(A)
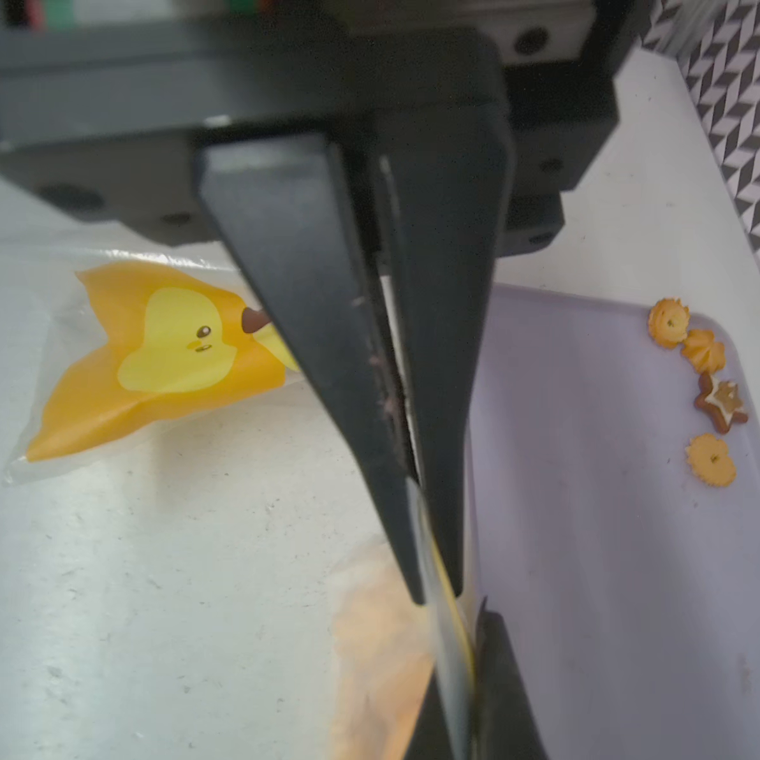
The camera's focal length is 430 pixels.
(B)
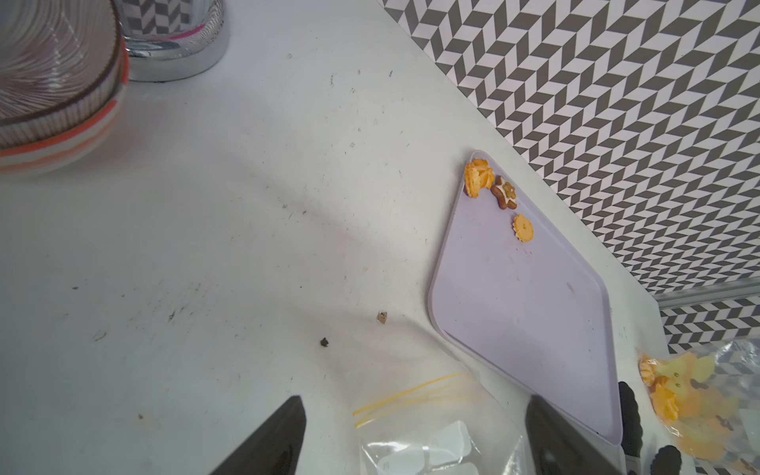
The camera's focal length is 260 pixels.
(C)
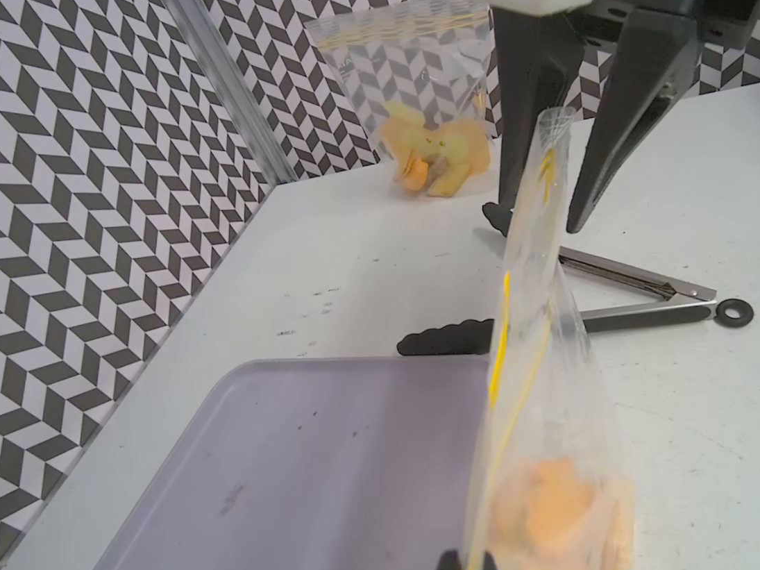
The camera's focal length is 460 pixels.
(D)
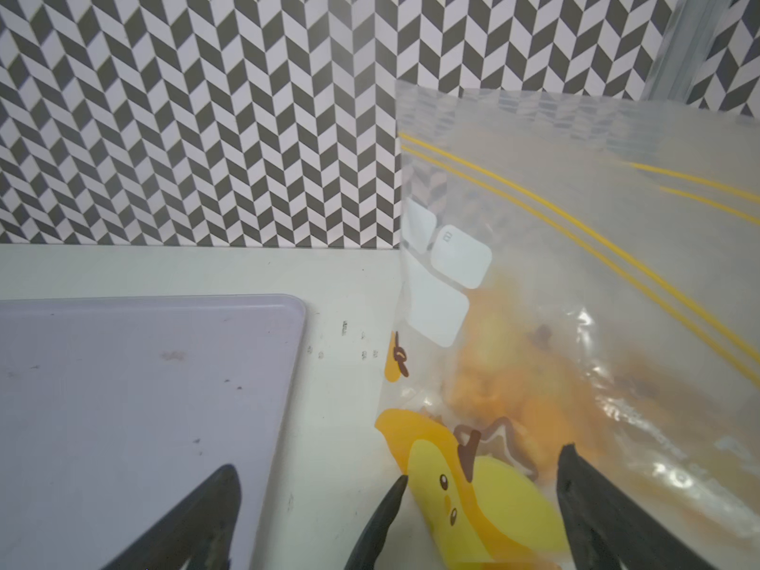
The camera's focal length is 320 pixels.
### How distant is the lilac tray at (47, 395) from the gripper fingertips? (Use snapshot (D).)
It measures 29.9 centimeters.

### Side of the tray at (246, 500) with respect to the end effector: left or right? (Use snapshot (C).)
My answer: left.

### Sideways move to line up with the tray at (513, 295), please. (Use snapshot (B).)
15.7 centimeters to the right to line up with the tray at (513, 295).

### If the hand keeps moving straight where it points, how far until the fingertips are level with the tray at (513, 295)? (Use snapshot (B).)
Looks like 23.8 centimeters.

